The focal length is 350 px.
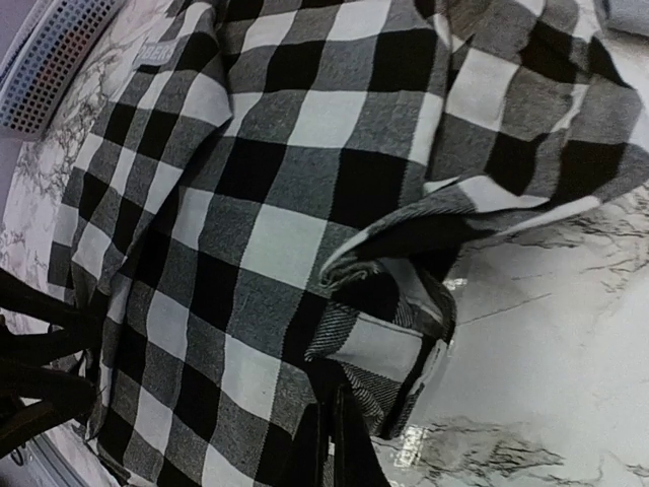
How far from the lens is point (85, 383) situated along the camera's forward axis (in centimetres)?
9.6

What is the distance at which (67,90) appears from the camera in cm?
41.4

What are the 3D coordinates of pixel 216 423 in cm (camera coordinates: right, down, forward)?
(-6.1, 11.2, 18.9)

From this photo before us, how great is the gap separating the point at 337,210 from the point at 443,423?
0.121 meters

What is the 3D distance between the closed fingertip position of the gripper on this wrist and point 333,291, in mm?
76

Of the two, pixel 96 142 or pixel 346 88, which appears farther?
pixel 96 142

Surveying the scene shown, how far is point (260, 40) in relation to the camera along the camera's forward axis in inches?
9.23

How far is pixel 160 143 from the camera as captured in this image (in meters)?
0.226

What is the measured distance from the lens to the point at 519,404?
0.135 metres

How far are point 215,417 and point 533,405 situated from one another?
0.586 feet

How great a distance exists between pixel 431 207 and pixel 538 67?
10.5 cm

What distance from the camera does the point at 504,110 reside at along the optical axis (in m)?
0.157

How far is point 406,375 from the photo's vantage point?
144 mm

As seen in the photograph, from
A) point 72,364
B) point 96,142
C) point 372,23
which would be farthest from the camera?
point 96,142

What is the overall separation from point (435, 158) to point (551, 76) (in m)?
0.081

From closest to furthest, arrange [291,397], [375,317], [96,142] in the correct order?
[375,317] < [291,397] < [96,142]

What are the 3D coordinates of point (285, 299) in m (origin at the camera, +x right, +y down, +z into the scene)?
(-0.016, 0.030, 0.179)

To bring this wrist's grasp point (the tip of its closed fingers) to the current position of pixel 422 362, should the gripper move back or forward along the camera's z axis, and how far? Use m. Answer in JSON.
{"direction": "forward", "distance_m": 0.052}

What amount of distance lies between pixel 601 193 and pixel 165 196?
9.92 inches

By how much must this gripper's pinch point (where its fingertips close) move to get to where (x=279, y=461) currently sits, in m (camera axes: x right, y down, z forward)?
(-0.021, 0.069, 0.072)

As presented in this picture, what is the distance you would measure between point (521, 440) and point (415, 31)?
0.223 meters

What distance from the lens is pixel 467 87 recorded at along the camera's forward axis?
6.37 inches

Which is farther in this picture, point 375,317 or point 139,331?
point 139,331

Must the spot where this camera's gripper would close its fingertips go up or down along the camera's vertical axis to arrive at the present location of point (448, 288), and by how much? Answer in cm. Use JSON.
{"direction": "up", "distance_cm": 2.9}

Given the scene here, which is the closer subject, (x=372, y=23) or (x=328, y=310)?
(x=328, y=310)

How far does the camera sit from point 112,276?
0.224m

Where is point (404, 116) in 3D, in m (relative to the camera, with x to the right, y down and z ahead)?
(0.044, -0.063, 0.165)
